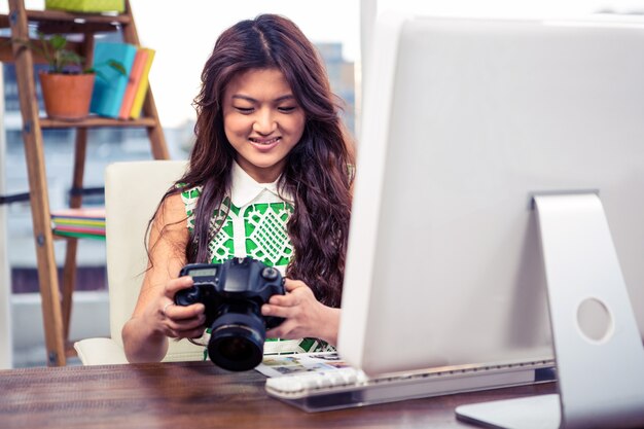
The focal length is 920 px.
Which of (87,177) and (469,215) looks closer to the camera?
(469,215)

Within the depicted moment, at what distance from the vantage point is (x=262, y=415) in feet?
3.44

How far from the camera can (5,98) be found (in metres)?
3.21

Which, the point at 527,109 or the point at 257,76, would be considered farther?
the point at 257,76

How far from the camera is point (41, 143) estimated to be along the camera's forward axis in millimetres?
2596

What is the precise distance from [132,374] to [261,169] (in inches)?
24.0

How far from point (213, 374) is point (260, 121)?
53 cm

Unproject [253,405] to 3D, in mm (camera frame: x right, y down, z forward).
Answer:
(-81, 225, 1087)

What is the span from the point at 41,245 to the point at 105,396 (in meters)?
1.57

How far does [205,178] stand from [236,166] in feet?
0.21

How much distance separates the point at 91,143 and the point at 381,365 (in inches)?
104

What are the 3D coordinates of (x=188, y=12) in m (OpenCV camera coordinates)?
(-0.47, -0.72, 3.29)

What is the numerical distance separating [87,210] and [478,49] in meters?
2.12

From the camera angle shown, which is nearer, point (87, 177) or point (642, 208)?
point (642, 208)

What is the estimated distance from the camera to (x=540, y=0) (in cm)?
316

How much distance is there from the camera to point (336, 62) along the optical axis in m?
3.42

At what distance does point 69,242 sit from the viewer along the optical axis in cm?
299

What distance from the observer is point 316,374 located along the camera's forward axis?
3.57 feet

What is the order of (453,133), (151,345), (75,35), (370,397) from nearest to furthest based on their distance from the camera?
(453,133) → (370,397) → (151,345) → (75,35)

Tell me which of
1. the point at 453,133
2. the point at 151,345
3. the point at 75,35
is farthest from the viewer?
the point at 75,35

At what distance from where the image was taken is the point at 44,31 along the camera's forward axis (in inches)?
113

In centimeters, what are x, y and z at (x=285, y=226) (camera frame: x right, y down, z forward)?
(-7, 2, 175)

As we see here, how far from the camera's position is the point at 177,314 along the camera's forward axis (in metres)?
1.17
